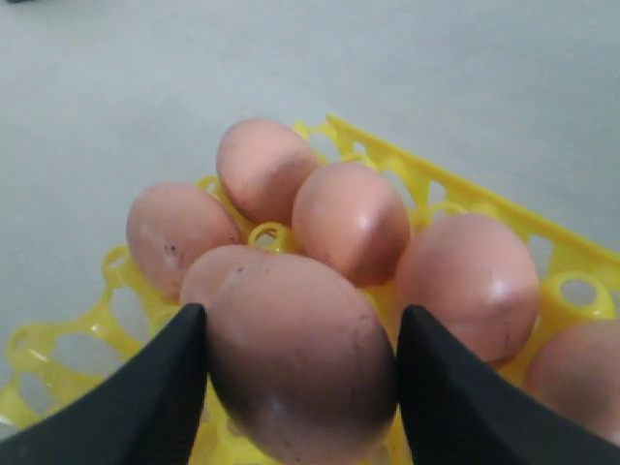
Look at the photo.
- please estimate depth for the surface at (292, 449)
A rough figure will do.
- 10 centimetres or so.
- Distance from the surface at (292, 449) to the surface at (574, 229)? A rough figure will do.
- The distance is about 17 centimetres.
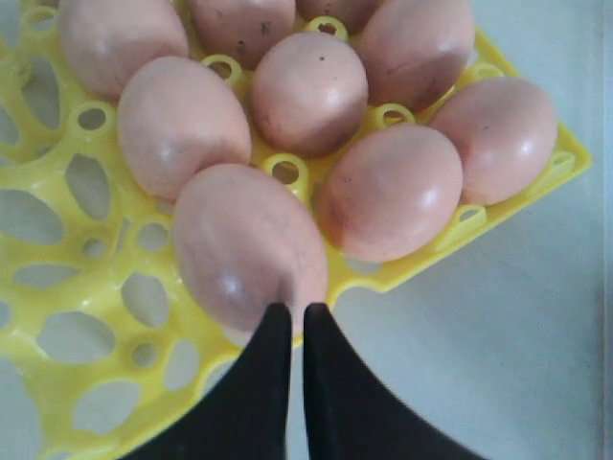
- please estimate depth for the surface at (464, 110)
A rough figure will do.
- 16 centimetres or so.
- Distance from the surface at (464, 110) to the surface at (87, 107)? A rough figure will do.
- The distance is about 13 centimetres.
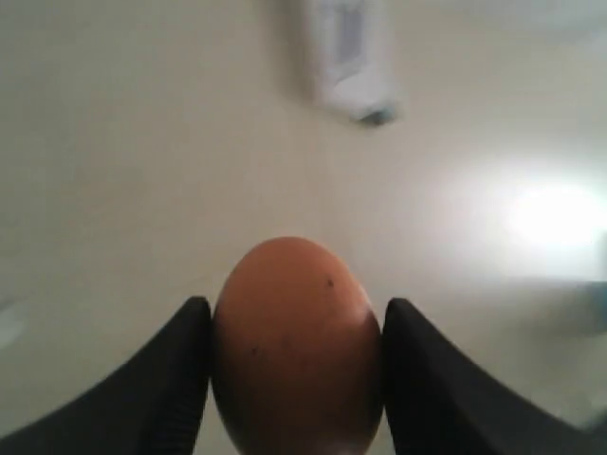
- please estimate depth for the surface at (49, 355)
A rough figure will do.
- 33 centimetres or so.
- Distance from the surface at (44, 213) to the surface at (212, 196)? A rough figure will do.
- The distance is about 14 centimetres.
